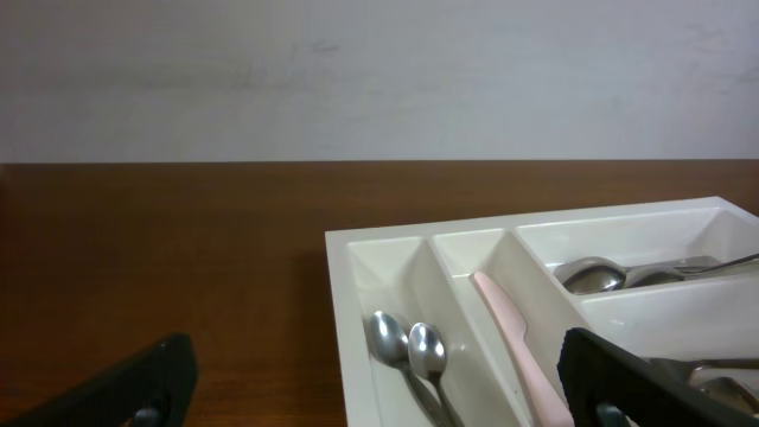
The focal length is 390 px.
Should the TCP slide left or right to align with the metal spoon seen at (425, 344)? Right
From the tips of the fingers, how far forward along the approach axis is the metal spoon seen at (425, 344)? Approx. 139 mm
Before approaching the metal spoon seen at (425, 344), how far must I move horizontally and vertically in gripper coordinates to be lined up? Right 33 mm, down 136 mm
